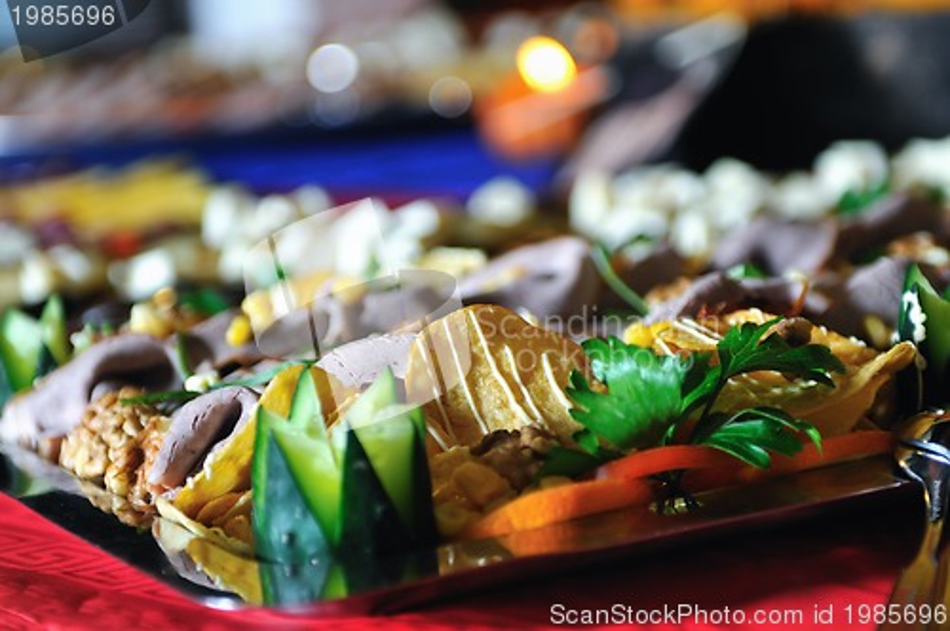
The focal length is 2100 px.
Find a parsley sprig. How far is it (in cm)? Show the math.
Location: (688, 400)
Endpoints: (574, 415), (840, 369)
Size in the image = √((840 − 574)² + (415 − 369)²) = 270 px
Actual size ≈ 6.6 cm
Distance from the camera = focal length × actual size ÷ size in the image = 2100 × 6.6 ÷ 270 = 51.3 cm
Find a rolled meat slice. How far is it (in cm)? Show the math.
Location: (200, 434)
Endpoints: (149, 483), (246, 388)
Size in the image = √((246 − 149)² + (483 − 388)²) = 136 px
Actual size ≈ 3.5 cm
Distance from the camera = focal length × actual size ÷ size in the image = 2100 × 3.5 ÷ 136 = 54.0 cm
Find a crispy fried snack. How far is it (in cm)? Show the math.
Location: (491, 377)
Endpoints: (407, 375), (586, 371)
Size in the image = √((586 − 407)² + (375 − 371)²) = 179 px
Actual size ≈ 4.6 cm
Distance from the camera = focal length × actual size ÷ size in the image = 2100 × 4.6 ÷ 179 = 54.0 cm
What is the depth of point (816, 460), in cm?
52.3
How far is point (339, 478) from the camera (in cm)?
48.1
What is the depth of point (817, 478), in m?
0.516
